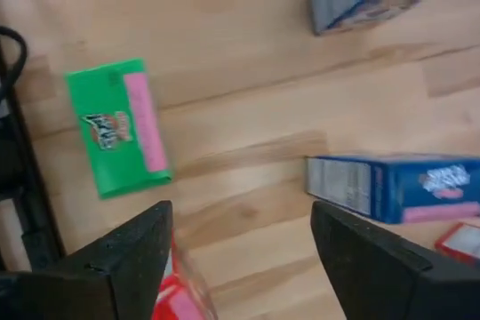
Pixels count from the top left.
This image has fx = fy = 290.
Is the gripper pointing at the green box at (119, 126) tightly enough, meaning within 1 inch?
No.

